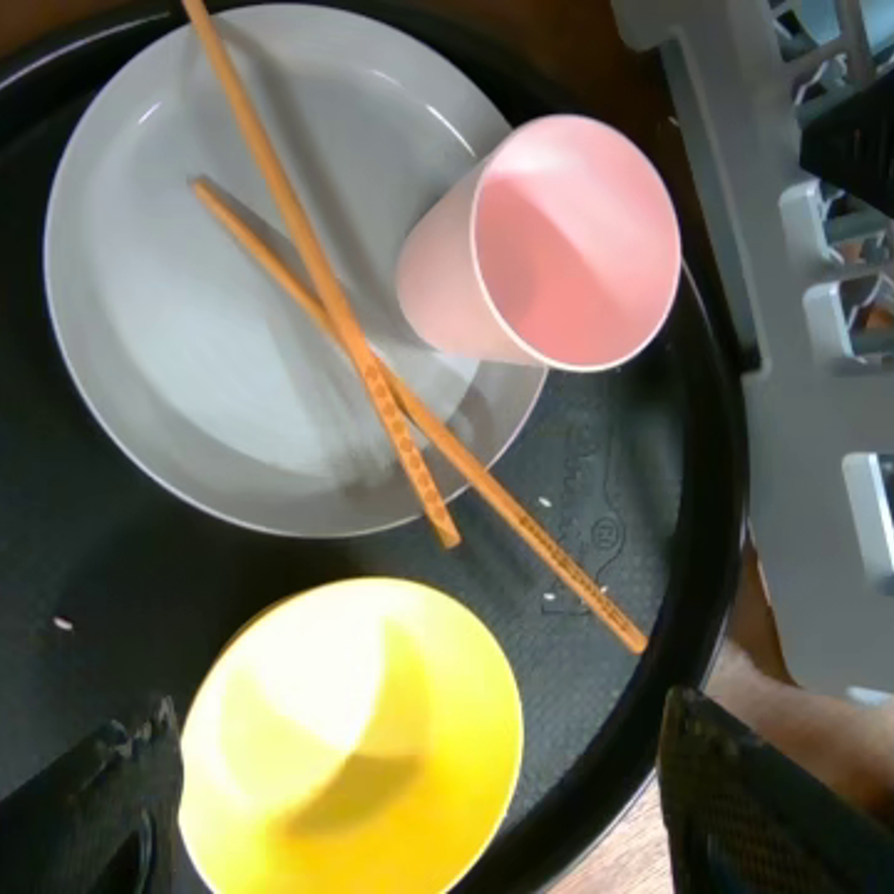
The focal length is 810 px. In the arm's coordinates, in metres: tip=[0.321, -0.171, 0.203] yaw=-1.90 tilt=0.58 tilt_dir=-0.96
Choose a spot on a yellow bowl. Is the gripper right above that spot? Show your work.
Yellow bowl: at (356, 718)
Going straight down, the gripper lands at: (212, 542)
Offset right in the image ≈ 0.055 m
Offset up in the image ≈ -0.070 m
Image right, in the arm's axes = (cos(yaw), sin(yaw)) = (cos(-1.90), sin(-1.90)) = (-0.323, -0.946)
Image up, in the arm's axes = (-sin(yaw), cos(yaw)) = (0.946, -0.323)
Move = offset right × image right + offset up × image up = 0.055 × (-0.323, -0.946) + (-0.070) × (0.946, -0.323) = (-0.084, -0.029) m
Goal = tip + move = (0.321, -0.171) + (-0.084, -0.029) = (0.237, -0.200) m
Distance to move = √((-0.084)² + (-0.029)²) = 0.089 m
Lined up (within 0.02 m)? 0.089 ≥ 0.02, so no
